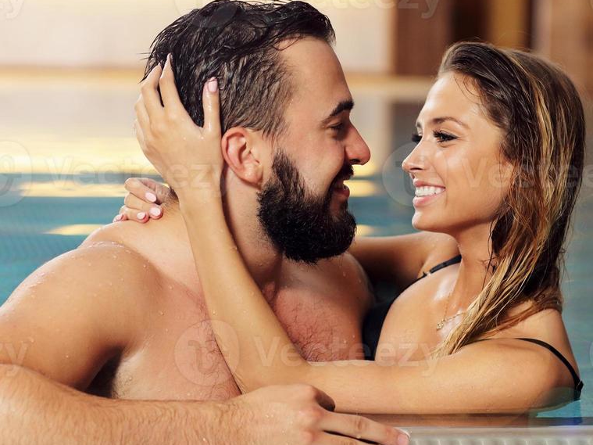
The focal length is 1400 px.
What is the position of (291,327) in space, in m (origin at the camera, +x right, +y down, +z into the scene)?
(-0.01, 0.18, 2.48)

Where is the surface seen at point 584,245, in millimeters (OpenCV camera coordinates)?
(1051, 85, 5155)

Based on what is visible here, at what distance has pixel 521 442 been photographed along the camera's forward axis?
2.17 meters

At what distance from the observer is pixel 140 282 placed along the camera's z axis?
2166 millimetres

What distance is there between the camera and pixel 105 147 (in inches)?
282

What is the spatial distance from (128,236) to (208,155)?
21 centimetres

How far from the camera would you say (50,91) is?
36.3 ft

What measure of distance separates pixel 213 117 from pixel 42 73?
11285 millimetres

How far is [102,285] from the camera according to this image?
208cm

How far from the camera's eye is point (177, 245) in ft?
7.53

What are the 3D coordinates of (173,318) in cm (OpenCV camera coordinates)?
(-20, 15, 222)

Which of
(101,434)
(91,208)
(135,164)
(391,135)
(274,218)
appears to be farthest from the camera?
(391,135)

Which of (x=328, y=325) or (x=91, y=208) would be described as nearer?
(x=328, y=325)

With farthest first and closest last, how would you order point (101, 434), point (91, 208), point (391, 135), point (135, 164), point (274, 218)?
point (391, 135) > point (135, 164) > point (91, 208) > point (274, 218) > point (101, 434)

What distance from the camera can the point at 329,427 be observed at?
2.07 metres

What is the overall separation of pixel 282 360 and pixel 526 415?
406 millimetres

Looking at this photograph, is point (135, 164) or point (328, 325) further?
point (135, 164)

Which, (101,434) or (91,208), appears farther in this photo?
(91,208)

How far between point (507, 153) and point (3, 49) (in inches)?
448

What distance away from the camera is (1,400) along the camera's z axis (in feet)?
6.10

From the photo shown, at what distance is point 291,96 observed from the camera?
222cm

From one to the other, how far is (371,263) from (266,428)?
1.08m

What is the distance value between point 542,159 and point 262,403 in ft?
2.20
